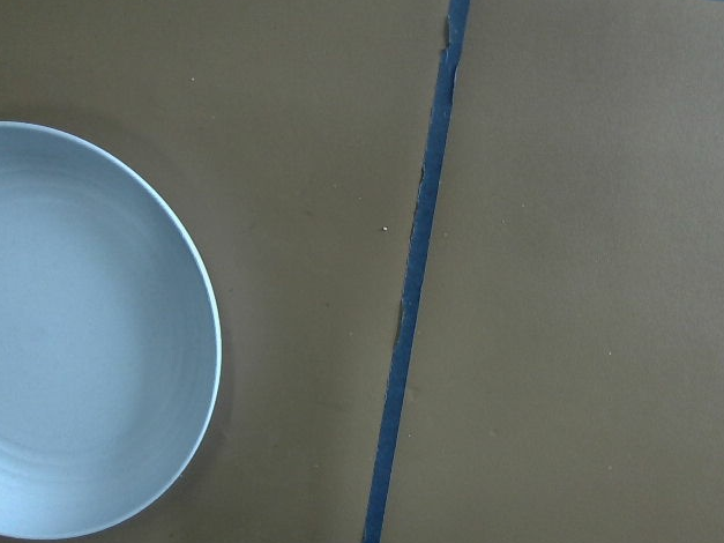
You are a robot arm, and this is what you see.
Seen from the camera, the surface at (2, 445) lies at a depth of 12.0 in.
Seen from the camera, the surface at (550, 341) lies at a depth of 11.2 in.
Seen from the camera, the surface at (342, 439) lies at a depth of 11.9 in.
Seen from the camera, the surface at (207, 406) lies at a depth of 11.3 in.
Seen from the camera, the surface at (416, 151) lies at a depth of 11.0 in.
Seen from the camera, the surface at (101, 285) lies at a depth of 11.6 in.
